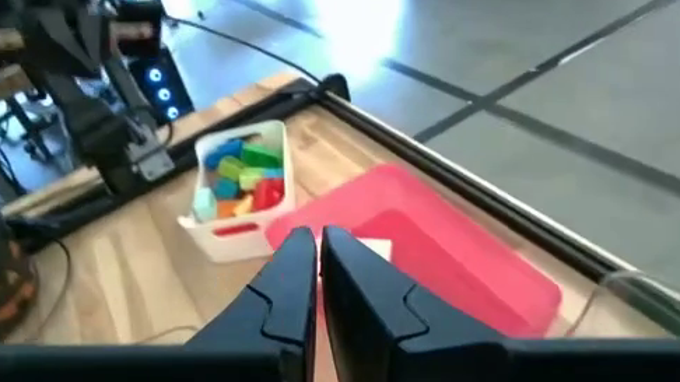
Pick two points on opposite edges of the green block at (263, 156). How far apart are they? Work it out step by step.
Physical size ≈ 5.6 cm
Edges: (242, 156), (280, 156)
Size in pixels = 280 − 242 = 38 px
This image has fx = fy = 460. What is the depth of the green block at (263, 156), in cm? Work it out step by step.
Depth = focal length × physical size / size in pixels = 460 × 5.6 / 38 = 67.8 cm
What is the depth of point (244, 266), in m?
0.585
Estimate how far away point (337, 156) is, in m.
0.712
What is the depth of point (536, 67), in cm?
222.9
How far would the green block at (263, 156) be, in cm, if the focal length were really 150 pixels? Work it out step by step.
Depth = focal length × physical size / size in pixels = 150 × 5.6 / 38 = 22.1 cm
